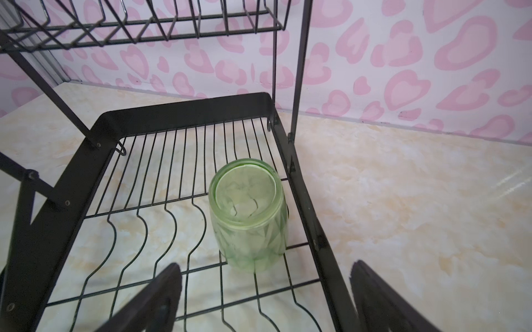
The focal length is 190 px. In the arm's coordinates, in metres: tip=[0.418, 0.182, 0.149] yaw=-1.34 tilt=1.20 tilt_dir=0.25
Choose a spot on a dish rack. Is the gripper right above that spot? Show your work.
Dish rack: at (183, 115)
Spot straight below the gripper: (269, 310)
Offset right in the picture ~ -0.150 m
Offset up in the picture ~ 0.257 m
Picture right, in the arm's axes = (cos(yaw), sin(yaw)) = (cos(-1.34), sin(-1.34)) = (0.229, -0.973)
Picture up, in the arm's axes = (-sin(yaw), cos(yaw)) = (0.973, 0.229)
Move = offset right * picture right + offset up * picture up = -0.150 * (0.229, -0.973) + 0.257 * (0.973, 0.229) = (0.216, 0.205) m
Goal = tip + move = (0.418, 0.182) + (0.216, 0.205) = (0.634, 0.387) m
Distance to move = sqrt(0.216**2 + 0.205**2) = 0.298 m
Lined up (within 0.02 m)? 0.298 >= 0.02, so no
